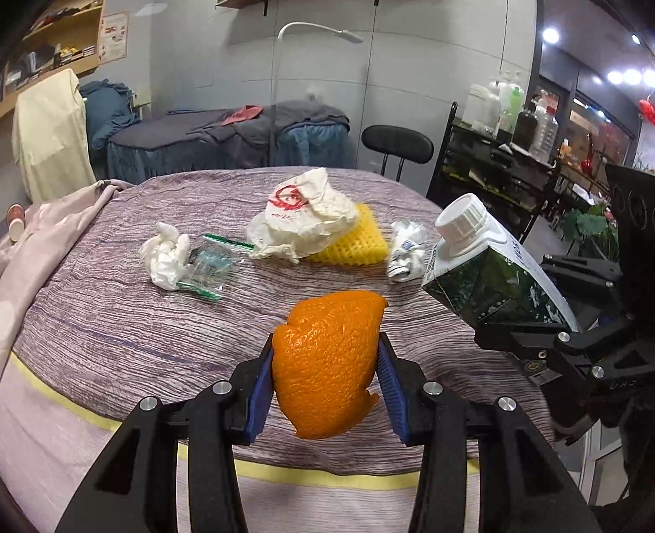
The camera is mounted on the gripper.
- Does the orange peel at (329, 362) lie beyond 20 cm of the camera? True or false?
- false
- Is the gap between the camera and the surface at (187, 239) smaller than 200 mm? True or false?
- false
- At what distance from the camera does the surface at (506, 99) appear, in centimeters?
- The surface at (506, 99) sits about 52.5 cm away.
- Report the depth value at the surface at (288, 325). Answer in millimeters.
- About 102 mm from the camera.
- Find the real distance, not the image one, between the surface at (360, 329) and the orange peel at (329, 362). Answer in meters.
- Approximately 0.020 m.
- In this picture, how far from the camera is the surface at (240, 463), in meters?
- 0.116 m, roughly.
